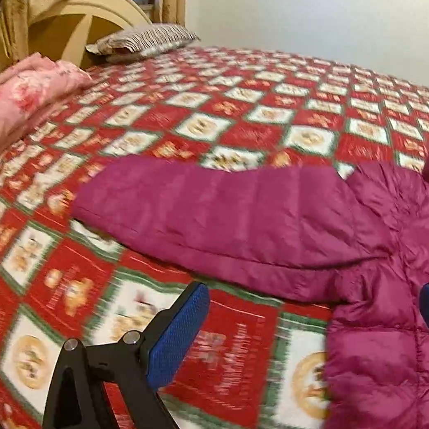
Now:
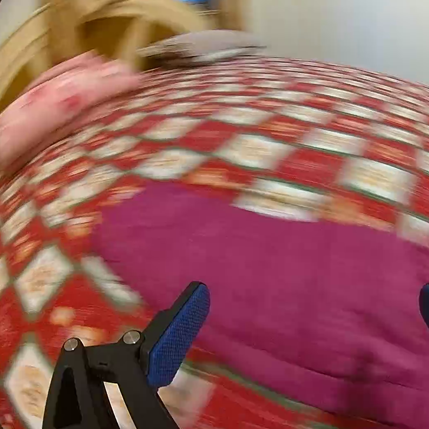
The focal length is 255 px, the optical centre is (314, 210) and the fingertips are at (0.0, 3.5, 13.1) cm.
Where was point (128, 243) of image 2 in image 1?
[106, 206]
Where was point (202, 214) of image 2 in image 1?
[168, 173]
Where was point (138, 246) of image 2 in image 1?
[115, 206]
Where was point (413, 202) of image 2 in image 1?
[340, 154]
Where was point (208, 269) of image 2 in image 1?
[178, 211]
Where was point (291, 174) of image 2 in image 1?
[235, 142]
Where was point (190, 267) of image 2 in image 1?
[163, 212]
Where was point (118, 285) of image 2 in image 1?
[101, 240]
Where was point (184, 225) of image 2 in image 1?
[154, 182]
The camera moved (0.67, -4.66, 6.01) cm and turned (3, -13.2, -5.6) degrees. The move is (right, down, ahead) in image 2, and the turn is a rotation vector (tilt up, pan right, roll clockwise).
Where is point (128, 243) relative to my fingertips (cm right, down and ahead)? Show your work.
Same point in image 1: (106, 206)
Lens distortion: too large to triangulate
Depth ≈ 18.1 cm
Right of the camera ≈ -16.5 cm
Down from the camera ≈ 3.0 cm
From the fingertips = (right, down, depth) − fingertips = (-16.5, 3.0, 18.1) − (0.0, 3.5, 13.1) = (-16.5, -0.5, 5.0) cm
Between the fingers? no
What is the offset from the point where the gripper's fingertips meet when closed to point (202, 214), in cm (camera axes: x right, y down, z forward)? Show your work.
Same point in image 1: (168, 173)
Lens distortion: too large to triangulate
Depth ≈ 22.0 cm
Right of the camera ≈ -10.4 cm
Down from the camera ≈ 0.4 cm
From the fingertips = (right, down, depth) − fingertips = (-10.4, 0.4, 22.0) − (0.0, 3.5, 13.1) = (-10.4, -3.1, 8.9) cm
Between the fingers? no
